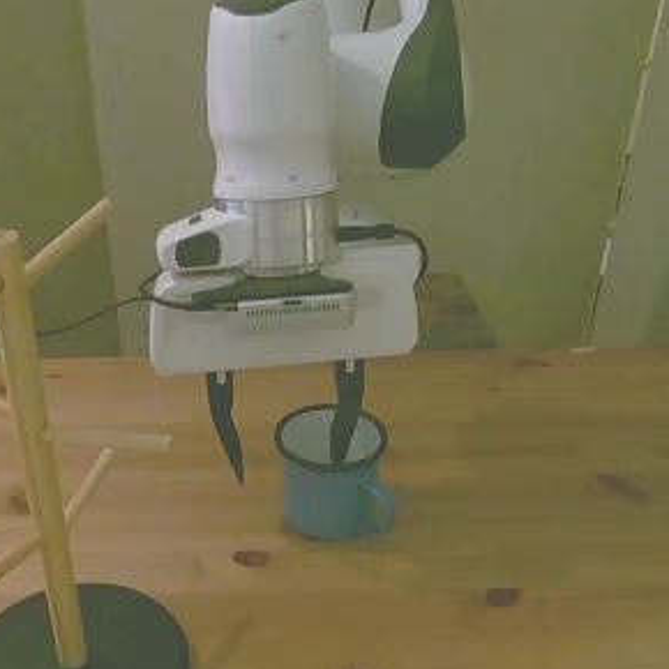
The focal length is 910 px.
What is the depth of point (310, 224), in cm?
61.1
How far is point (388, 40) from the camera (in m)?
0.640
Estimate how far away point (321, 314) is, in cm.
65.7
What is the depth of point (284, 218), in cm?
60.4
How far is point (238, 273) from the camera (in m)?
0.641
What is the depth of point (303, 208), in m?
0.605
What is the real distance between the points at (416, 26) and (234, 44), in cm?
15.5
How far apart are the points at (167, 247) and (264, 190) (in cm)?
7.6
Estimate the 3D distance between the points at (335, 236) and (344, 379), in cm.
11.0
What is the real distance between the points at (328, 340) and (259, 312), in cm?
5.6
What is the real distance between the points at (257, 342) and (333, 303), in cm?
6.2
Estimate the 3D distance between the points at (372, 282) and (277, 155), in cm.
12.0
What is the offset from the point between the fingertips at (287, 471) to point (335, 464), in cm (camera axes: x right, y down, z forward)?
3.7, -0.6, -1.2
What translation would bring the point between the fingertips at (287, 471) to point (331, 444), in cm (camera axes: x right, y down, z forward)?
3.3, -2.2, -1.5
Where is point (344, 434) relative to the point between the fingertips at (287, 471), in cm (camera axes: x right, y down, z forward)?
4.3, -3.0, -2.1
